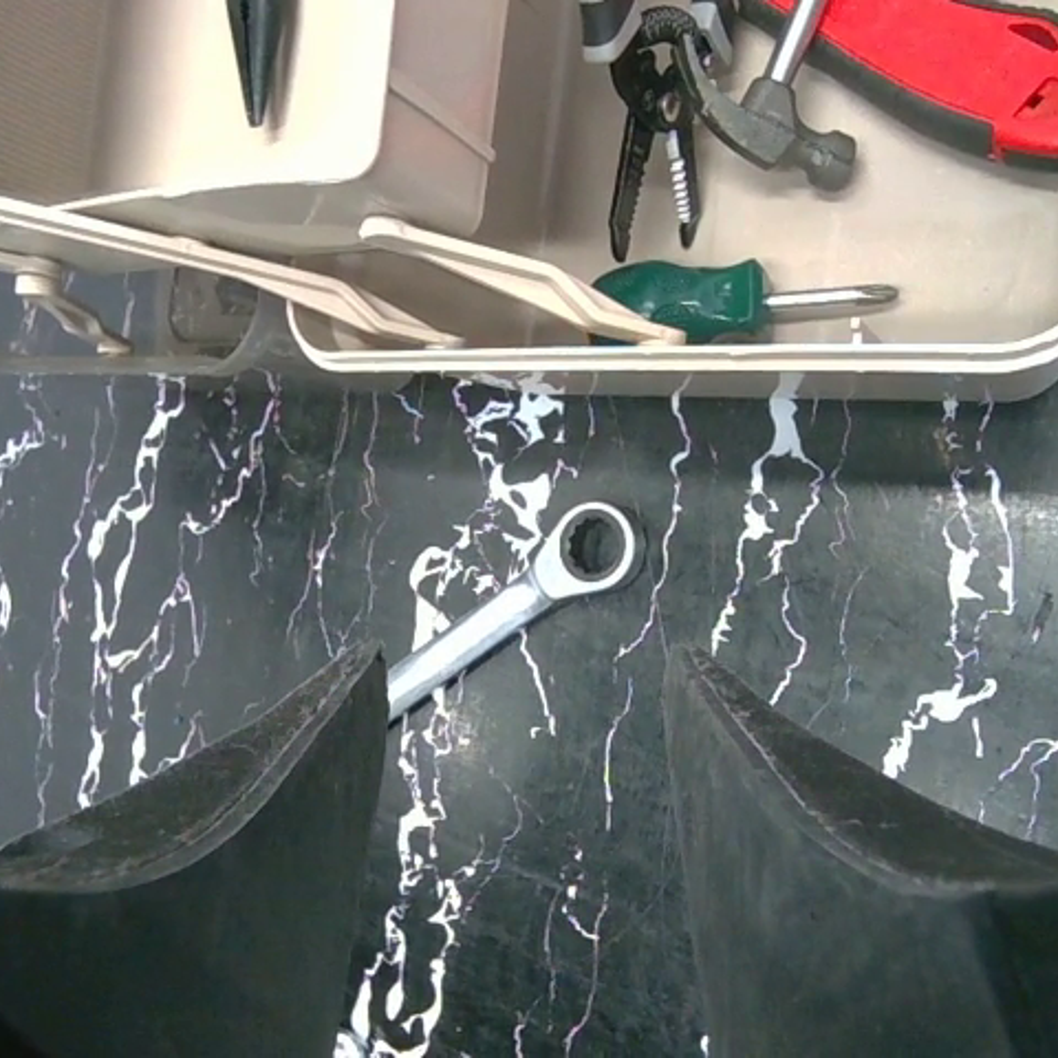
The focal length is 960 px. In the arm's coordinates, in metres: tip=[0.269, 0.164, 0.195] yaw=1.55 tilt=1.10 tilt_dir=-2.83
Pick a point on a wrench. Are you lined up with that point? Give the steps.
Wrench: pixel (525, 596)
Going straight down, the gripper lands at: (826, 659)
Offset right in the image ~ -0.107 m
Offset up in the image ~ 0.024 m
Image right, in the arm's axes = (cos(yaw), sin(yaw)) = (cos(1.55), sin(1.55)) = (0.021, 1.000)
Image up, in the arm's axes = (-sin(yaw), cos(yaw)) = (-1.000, 0.021)
Move = offset right * image right + offset up * image up = -0.107 * (0.021, 1.000) + 0.024 * (-1.000, 0.021) = (-0.026, -0.106) m
Goal = tip + move = (0.269, 0.164) + (-0.026, -0.106) = (0.243, 0.058) m
Length of the move = sqrt((-0.026)**2 + (-0.106)**2) = 0.109 m
Lined up (within 0.02 m)? 0.109 >= 0.02, so no
